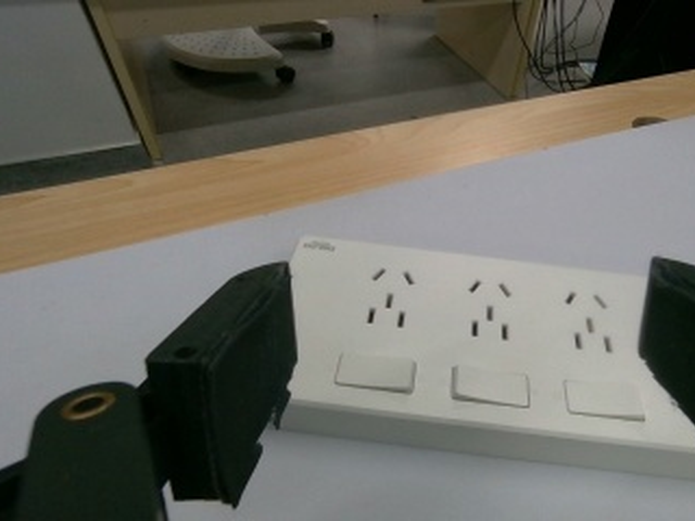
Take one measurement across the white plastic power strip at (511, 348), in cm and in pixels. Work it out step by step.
Actual span ~ 8.7 cm
Edges: (499, 454), (522, 264)
Span in pixels = sqrt((522 - 499)**2 + (454 - 264)**2) = 191 px
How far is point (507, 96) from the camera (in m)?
1.68
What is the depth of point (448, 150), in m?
0.37
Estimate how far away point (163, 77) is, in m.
1.61
